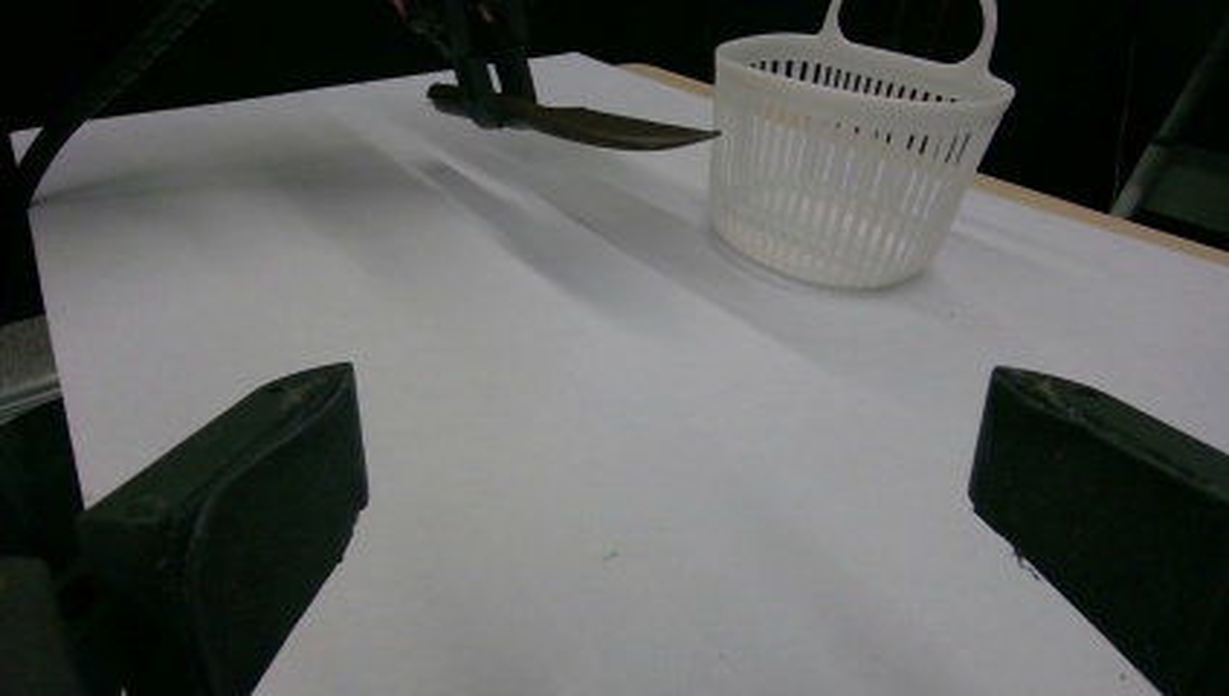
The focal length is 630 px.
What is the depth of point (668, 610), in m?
0.18
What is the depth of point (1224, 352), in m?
0.28
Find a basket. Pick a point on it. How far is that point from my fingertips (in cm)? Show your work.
Where the fingertips would meet: pixel (663, 384), depth ≈ 11.2 cm
Basket: pixel (856, 123), depth ≈ 26.6 cm
Forward = object depth - fingertip depth = 26.6 - 11.2 = 15.4 cm
Right of the fingertips ≈ 9.4 cm
Down from the fingertips ≈ -10.2 cm
Straight-line distance = √(forward² + right² + down²) = √(15.4² + 9.4² + (-10.2)²) = 20.7 cm
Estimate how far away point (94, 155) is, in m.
0.43
